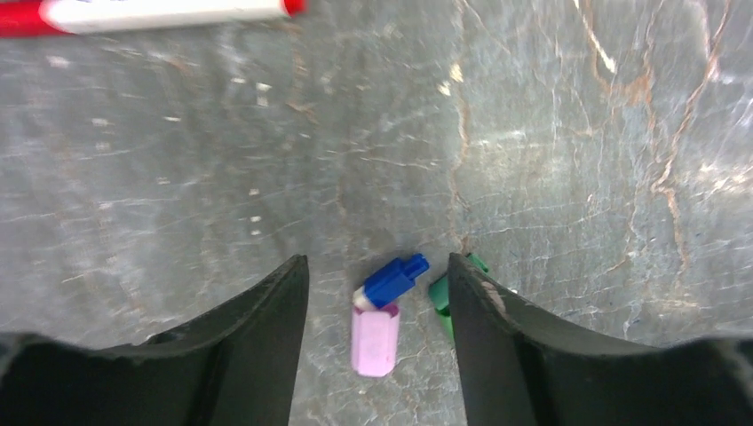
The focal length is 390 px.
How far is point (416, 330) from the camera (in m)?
0.205
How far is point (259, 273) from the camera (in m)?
0.194
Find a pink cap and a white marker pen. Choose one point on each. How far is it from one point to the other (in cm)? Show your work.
Pink cap: at (375, 323), depth ≈ 18.4 cm
White marker pen: at (100, 19), depth ≈ 13.7 cm
Gap across the image ≈ 15.7 cm
Depth gap = 18.4 - 13.7 = 4.7 cm
Straight-line distance = √(gap across the image² + depth gap²) = √(15.7² + 4.7²) = 16.4 cm
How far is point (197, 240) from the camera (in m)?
0.187
